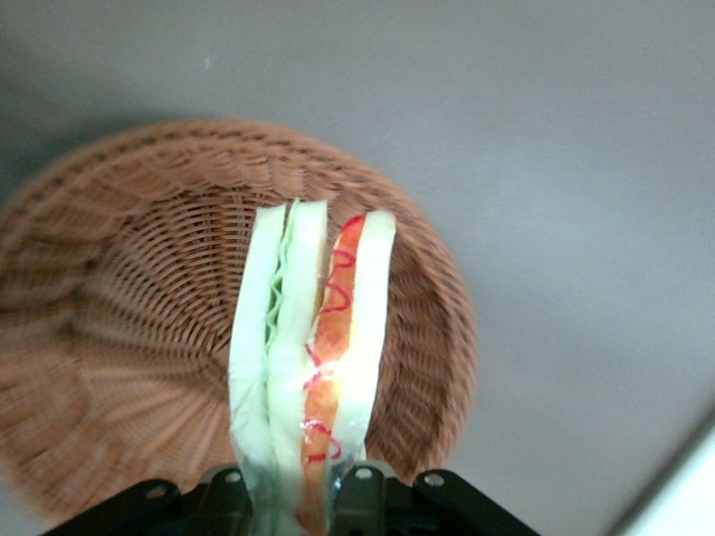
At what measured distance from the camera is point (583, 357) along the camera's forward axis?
342mm

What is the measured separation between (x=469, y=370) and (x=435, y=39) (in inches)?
8.16

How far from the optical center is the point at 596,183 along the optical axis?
0.31 meters

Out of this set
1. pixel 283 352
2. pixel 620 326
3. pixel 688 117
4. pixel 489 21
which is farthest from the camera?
pixel 620 326

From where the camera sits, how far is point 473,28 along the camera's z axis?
0.27m

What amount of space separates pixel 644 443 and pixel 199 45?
1.500 ft

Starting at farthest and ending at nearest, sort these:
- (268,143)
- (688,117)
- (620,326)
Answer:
(620,326) > (688,117) > (268,143)

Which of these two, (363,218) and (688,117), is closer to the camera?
(363,218)

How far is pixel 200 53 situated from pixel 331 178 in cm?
11.1

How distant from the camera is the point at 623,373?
35.1cm

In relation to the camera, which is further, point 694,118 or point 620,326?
point 620,326

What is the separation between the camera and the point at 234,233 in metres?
0.27

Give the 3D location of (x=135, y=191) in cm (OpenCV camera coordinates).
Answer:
(-12.6, -4.6, 24.2)

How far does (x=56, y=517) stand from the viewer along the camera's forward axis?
261 millimetres

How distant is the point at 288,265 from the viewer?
0.432 feet

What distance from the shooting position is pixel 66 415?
0.28 metres

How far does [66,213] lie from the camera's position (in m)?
0.23

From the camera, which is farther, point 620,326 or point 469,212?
point 620,326

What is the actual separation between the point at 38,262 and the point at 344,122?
0.20 m

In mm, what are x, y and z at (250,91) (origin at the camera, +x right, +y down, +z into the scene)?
(-67, -111, 263)

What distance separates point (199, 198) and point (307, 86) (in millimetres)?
95

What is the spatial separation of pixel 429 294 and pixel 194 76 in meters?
0.19

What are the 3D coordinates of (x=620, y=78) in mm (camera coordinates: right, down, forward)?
(175, -131, 289)
